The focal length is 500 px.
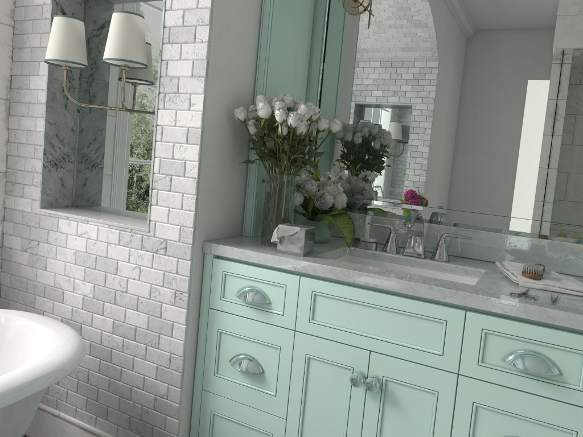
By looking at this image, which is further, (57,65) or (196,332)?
(57,65)

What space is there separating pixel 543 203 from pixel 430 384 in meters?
0.98

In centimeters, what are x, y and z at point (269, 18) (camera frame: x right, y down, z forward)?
(-10, -80, 226)

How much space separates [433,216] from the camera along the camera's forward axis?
2358 mm

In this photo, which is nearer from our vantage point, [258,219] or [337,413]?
[337,413]

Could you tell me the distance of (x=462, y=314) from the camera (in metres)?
1.63

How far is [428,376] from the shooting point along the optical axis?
1.68 m

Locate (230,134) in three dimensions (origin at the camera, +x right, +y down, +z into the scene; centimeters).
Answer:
(-26, -27, 218)

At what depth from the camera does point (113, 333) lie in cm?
225

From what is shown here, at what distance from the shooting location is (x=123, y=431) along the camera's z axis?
223 centimetres

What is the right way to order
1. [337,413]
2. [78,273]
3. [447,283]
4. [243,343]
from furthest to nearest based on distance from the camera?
[78,273]
[243,343]
[337,413]
[447,283]

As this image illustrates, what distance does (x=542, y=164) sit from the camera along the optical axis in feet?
7.08

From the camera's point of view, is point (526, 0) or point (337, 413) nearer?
point (337, 413)

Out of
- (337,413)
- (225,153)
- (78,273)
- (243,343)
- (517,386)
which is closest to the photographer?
(517,386)

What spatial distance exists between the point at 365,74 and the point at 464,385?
4.98ft

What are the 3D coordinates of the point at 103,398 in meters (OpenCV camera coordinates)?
(-0.85, 0.91, 2.28)

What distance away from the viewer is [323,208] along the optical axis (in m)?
2.26

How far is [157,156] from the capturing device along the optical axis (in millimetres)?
2104

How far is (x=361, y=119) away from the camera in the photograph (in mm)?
2525

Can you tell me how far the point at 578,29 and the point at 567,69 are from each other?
0.16 m

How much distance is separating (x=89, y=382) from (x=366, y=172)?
1643 millimetres

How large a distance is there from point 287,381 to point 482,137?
1350 mm

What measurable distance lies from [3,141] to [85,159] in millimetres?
414
